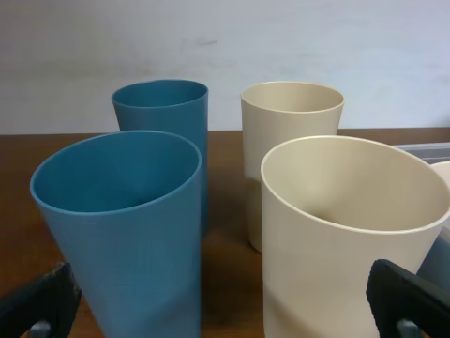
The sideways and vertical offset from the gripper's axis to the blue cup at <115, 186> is 7 cm left and 3 cm down.
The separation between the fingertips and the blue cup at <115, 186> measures 14 cm.
